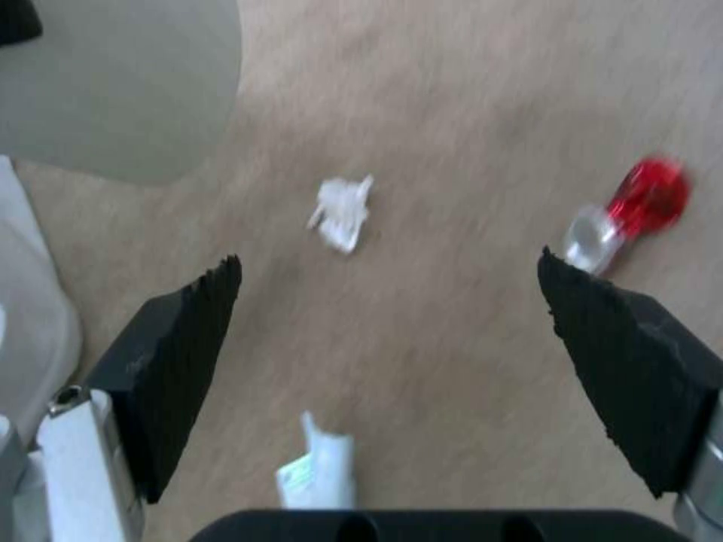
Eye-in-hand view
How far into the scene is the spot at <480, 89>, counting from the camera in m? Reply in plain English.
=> Estimated at 0.623 m.
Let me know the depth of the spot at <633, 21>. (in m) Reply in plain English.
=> I'd say 0.612 m.
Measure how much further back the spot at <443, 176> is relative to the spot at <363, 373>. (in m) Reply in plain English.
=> Roughly 0.126 m.
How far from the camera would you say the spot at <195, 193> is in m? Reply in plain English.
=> The spot at <195, 193> sits about 0.677 m away.
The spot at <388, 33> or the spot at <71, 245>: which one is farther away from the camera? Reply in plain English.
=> My answer is the spot at <388, 33>.
